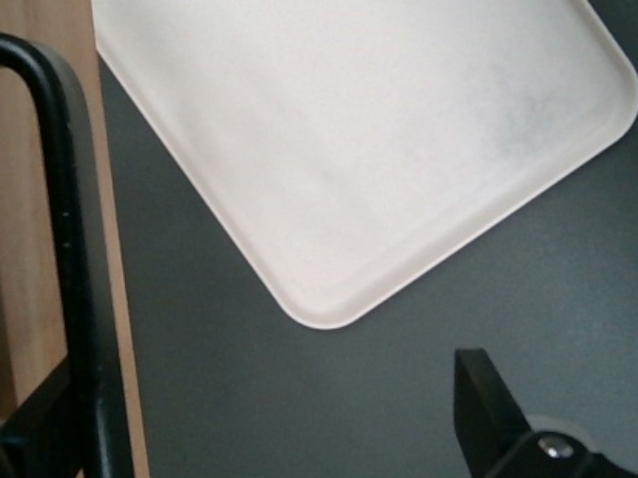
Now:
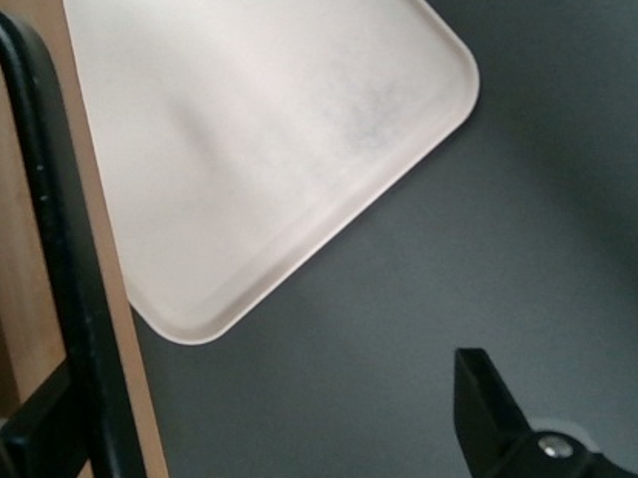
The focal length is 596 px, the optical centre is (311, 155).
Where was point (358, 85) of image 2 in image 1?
[515, 90]
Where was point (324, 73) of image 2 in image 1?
[483, 74]
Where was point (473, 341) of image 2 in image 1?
[596, 352]
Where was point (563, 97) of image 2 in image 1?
out of view
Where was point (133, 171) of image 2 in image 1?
[278, 152]
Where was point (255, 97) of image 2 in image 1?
[410, 91]
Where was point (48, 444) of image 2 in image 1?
on the gripper
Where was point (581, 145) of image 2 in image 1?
out of view
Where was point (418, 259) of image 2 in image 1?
[553, 267]
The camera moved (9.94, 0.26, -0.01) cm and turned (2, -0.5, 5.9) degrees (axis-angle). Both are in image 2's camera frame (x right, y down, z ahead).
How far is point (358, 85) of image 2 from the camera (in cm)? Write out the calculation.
In image 1: (515, 90)
Lens distortion: small
Without the rotation = (515, 90) rotated by (-2, 0.5, -5.9) degrees = (513, 90)
Parallax in x = 513 - 358 = 155 px
Pixels from centre = 513 - 311 = 202 px
Depth = (focal length × move right - pixels from centre × move ahead) / parallax = (596 × 9.94 - 202 × (-0.01)) / 155 = (5924.24 - (-2.02)) / 155 = 5926.26 / 155 = 38.2 cm
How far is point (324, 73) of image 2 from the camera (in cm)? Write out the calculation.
In image 1: (483, 74)
Lens distortion: small
Without the rotation = (483, 74) rotated by (-2, 0.5, -5.9) degrees = (480, 77)
Parallax in x = 480 - 324 = 156 px
Pixels from centre = 480 - 311 = 169 px
Depth = (focal length × move right - pixels from centre × move ahead) / parallax = (596 × 9.94 - 169 × (-0.01)) / 156 = (5924.24 - (-1.69)) / 156 = 5925.93 / 156 = 38.0 cm
